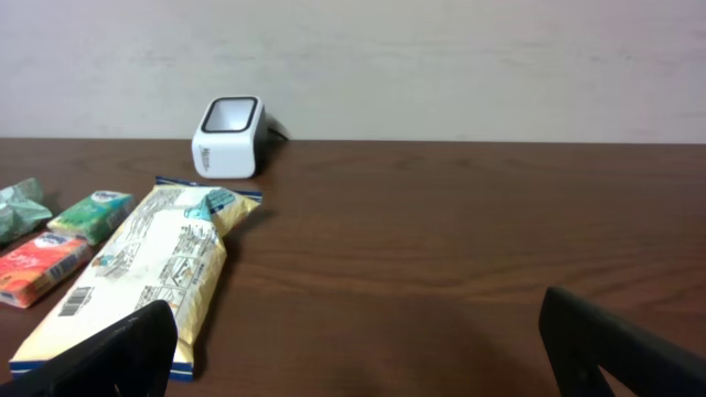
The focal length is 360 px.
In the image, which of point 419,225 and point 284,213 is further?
point 284,213

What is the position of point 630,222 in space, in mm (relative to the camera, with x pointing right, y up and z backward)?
(313, -28, -395)

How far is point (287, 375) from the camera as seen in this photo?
0.258 m

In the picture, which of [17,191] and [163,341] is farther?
[17,191]

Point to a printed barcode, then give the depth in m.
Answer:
[76, 300], 0.279 m

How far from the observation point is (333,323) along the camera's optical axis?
0.968ft

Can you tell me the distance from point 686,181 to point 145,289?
0.637 metres

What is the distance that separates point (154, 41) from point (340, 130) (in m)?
0.328

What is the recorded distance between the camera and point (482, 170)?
509 mm

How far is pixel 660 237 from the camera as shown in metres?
0.369

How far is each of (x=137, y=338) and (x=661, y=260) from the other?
0.436 m

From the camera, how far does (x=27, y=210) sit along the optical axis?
396mm

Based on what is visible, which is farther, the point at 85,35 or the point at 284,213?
the point at 85,35

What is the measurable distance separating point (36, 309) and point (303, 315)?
0.806 feet

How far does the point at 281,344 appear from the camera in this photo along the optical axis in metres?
0.281

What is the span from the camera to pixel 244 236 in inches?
15.81

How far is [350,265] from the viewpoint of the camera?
35.4 centimetres

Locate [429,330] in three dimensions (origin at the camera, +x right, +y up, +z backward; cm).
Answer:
(6.4, -10.7, -28.6)
